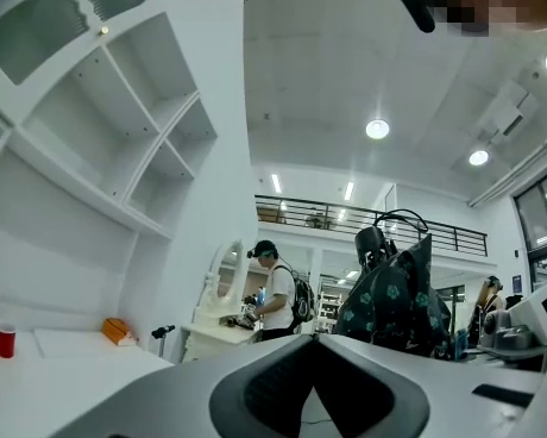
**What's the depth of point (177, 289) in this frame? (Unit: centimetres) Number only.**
117

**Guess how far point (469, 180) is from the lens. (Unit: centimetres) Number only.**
400

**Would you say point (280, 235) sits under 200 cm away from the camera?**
No

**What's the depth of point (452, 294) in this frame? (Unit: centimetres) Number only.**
423

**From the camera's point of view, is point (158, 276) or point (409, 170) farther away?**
point (409, 170)

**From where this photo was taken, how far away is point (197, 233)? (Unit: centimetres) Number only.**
138

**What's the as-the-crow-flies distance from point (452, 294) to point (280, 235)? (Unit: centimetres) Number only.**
677

